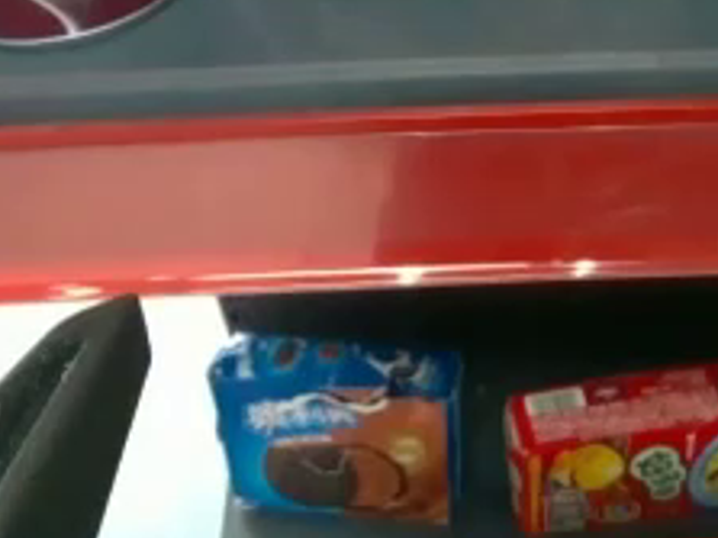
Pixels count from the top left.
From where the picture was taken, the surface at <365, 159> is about 9.7 inches away.
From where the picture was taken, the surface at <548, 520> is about 23.2 inches away.
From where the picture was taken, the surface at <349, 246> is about 10.0 inches away.
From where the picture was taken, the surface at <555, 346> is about 25.1 inches away.
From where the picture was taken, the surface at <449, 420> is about 22.6 inches away.
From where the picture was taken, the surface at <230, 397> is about 23.7 inches away.
